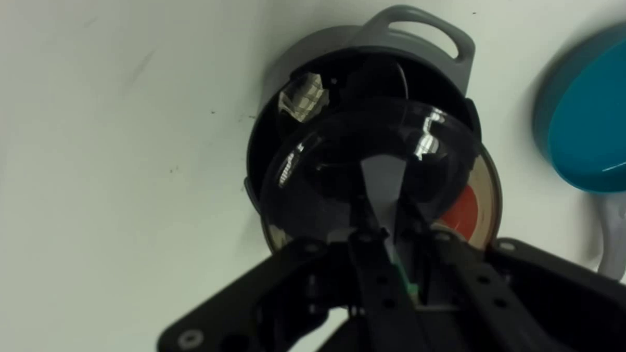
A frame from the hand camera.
the spot at pixel 219,226 distance from viewpoint: 31 cm
the spot at pixel 189,185 camera range: 29 cm
lens-to-spot at pixel 212,143 distance: 28 cm
shallower of the spot at pixel 235,43 and the spot at pixel 73,258: the spot at pixel 235,43
the spot at pixel 76,7 distance to camera: 23 cm
lens-to-spot at pixel 616,43 distance: 22 cm
